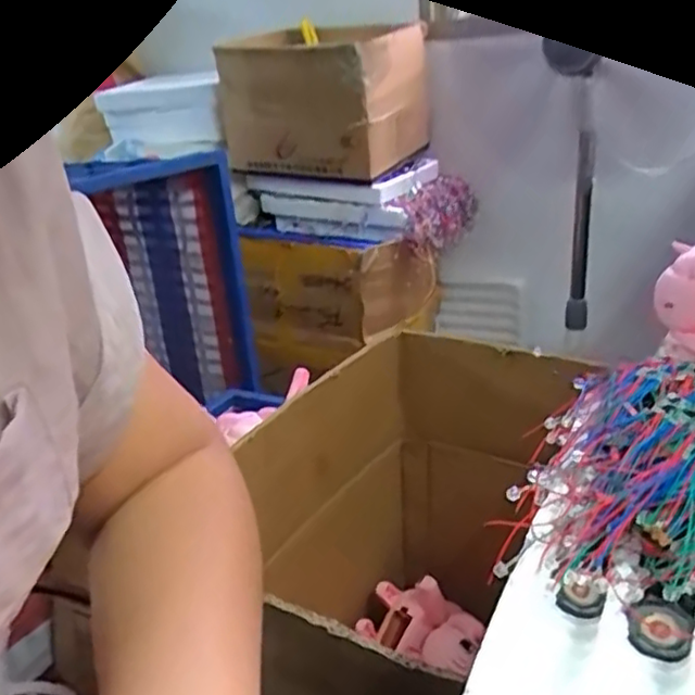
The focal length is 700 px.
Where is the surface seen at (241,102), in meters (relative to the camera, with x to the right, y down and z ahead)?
(-0.220, -0.509, 1.449)

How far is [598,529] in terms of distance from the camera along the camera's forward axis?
0.299 metres

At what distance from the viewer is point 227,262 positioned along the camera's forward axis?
124.6 centimetres

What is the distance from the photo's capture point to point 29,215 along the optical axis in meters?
0.211

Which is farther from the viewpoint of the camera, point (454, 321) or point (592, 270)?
point (454, 321)

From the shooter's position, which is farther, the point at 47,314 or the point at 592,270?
the point at 592,270

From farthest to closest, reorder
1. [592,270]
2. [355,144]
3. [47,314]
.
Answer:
1. [592,270]
2. [355,144]
3. [47,314]

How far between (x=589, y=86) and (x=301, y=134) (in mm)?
557

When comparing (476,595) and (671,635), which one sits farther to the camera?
(476,595)

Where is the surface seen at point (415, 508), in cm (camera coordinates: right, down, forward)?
(8.8, 20.9, 90.6)

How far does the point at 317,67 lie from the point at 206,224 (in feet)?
1.330

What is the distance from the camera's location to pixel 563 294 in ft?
4.692

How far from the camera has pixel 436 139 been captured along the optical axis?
1.664 m

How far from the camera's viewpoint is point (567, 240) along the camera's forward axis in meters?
1.409

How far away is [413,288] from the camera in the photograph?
1380 mm

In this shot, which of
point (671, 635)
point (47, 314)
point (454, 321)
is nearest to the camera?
point (47, 314)

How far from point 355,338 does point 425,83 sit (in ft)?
2.122

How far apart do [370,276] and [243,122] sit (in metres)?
0.424

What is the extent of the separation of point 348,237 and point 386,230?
87mm

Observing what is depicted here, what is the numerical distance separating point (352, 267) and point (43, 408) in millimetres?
1188

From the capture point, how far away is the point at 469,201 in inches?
62.18

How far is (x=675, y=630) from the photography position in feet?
0.876

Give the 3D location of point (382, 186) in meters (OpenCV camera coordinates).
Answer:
(0.075, -0.342, 1.482)
